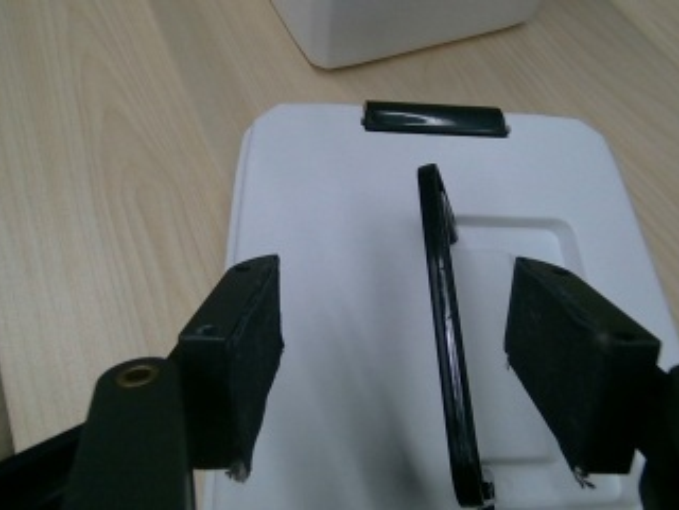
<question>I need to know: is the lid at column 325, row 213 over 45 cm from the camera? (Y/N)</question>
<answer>N</answer>
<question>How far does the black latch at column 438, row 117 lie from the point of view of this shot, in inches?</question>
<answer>I'd estimate 8.5 in.</answer>
